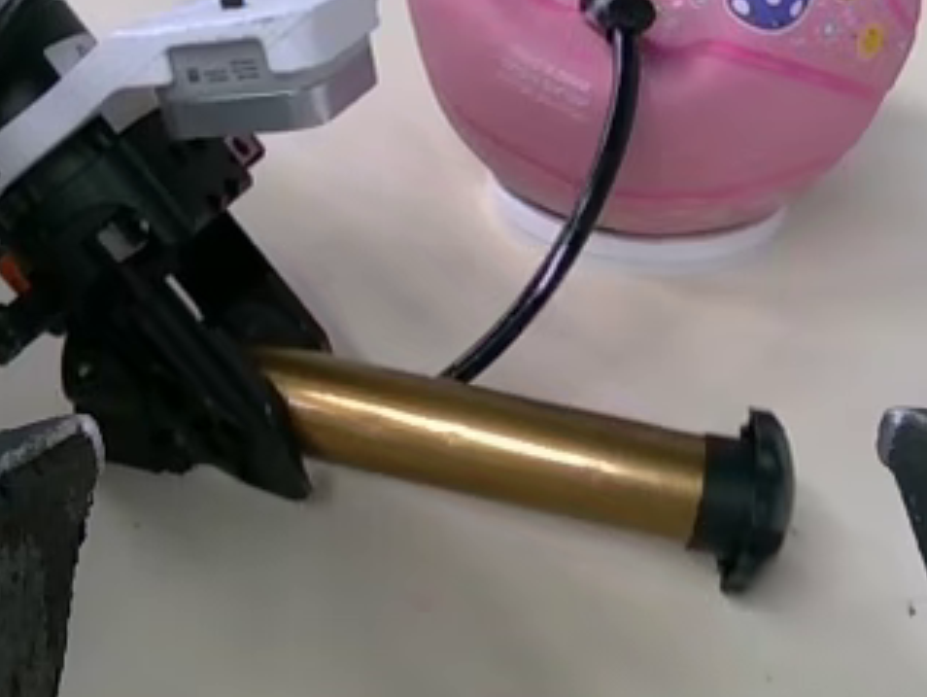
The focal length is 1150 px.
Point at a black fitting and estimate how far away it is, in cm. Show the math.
Position in the image: (747, 500)
Edges: (729, 593), (760, 412)
Size in pixels = √((760 − 729)² + (593 − 412)²) = 184 px
Actual size ≈ 4.7 cm
Distance = focal length × actual size ÷ size in pixels = 1150 × 4.7 ÷ 184 = 29.4 cm
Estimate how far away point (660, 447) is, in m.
0.29
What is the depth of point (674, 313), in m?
0.39
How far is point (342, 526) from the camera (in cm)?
30.4
